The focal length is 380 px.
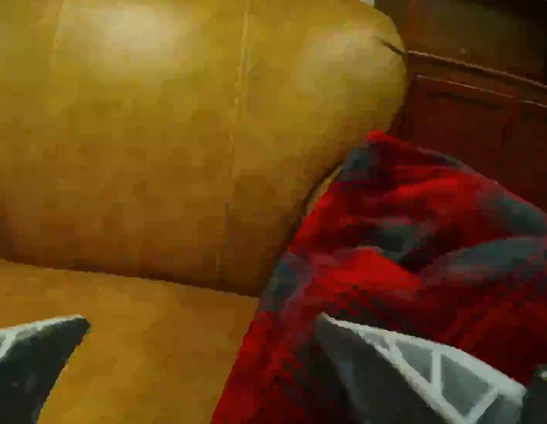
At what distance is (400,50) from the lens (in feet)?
2.118

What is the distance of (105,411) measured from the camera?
0.299 m

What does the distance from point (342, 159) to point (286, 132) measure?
12.3 cm

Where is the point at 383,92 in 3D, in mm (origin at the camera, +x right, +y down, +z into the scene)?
(181, -195, 634)

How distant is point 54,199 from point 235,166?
10.58 inches

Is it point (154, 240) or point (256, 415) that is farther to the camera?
point (154, 240)

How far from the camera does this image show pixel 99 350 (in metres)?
0.356

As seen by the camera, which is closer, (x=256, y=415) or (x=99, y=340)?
(x=256, y=415)

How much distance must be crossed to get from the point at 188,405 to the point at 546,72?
2049 mm

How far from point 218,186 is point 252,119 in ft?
0.354

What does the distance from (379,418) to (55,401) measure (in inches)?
12.82

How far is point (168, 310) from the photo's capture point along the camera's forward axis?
1.424ft

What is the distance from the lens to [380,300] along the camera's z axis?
0.208 metres

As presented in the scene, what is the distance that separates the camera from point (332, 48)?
0.578m

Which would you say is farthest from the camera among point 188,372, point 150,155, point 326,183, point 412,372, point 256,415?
point 326,183

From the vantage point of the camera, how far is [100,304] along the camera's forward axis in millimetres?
416

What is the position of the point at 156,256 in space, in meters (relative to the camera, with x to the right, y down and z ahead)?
(-0.166, 0.064, 0.529)

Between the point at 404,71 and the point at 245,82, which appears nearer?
the point at 245,82

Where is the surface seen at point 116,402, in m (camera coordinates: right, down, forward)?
(-0.137, 0.174, 0.310)

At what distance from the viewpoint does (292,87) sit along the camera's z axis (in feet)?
1.823

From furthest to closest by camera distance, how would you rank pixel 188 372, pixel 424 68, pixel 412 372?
pixel 424 68, pixel 188 372, pixel 412 372

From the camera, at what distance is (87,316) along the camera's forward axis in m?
0.393

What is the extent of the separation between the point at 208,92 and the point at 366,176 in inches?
11.07
